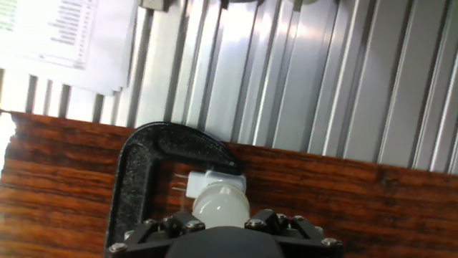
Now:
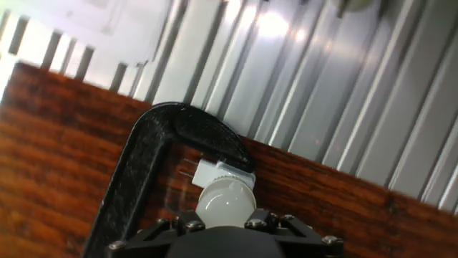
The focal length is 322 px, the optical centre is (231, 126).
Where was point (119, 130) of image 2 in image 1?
[108, 159]
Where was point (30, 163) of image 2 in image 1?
[32, 207]
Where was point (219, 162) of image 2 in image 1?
[207, 171]
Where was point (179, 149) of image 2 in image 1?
[168, 166]
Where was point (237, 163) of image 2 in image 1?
[224, 168]
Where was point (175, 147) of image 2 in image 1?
[165, 165]
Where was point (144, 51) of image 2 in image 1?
[117, 79]
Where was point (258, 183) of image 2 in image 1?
[250, 183]
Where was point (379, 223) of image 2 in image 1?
[375, 198]
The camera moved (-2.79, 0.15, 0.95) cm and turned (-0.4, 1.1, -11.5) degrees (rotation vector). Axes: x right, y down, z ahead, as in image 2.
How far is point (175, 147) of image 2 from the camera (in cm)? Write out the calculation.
Match in image 1: (165, 165)
Lens distortion: small
Without the rotation = (165, 165) rotated by (0.4, -1.1, 11.5) degrees = (152, 148)
Disparity in x = 152 − 175 = -23 px
Pixels from centre = 152 − 231 = -79 px
Depth = (focal length × move right − pixels from centre × move ahead) / disparity = (322 × (-2.79) − (-79) × 0.95) / (-23) = (-898.38 − (-75.05)) / (-23) = -823.33 / (-23) = 35.8 cm
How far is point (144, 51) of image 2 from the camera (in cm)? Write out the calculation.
Match in image 1: (117, 79)
Lens distortion: small
Without the rotation = (117, 79) rotated by (0.4, -1.1, 11.5) degrees = (122, 54)
Disparity in x = 122 − 144 = -22 px
Pixels from centre = 122 − 231 = -109 px
Depth = (focal length × move right − pixels from centre × move ahead) / disparity = (322 × (-2.79) − (-109) × 0.95) / (-22) = (-898.38 − (-103.55)) / (-22) = -794.83 / (-22) = 36.1 cm
